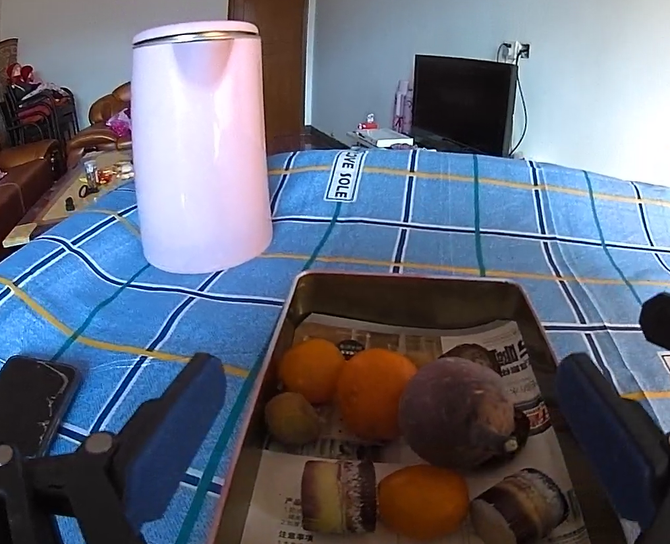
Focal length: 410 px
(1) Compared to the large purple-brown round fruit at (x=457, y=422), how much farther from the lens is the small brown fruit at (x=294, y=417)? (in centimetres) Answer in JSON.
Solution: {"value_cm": 5}
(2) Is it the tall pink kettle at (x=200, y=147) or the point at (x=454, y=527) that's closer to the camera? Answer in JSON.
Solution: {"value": "point at (x=454, y=527)"}
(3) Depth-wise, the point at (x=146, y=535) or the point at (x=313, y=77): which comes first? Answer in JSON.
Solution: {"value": "point at (x=146, y=535)"}
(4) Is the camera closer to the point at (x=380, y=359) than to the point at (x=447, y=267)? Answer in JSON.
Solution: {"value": true}
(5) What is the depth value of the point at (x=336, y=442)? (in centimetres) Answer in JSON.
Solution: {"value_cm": 20}
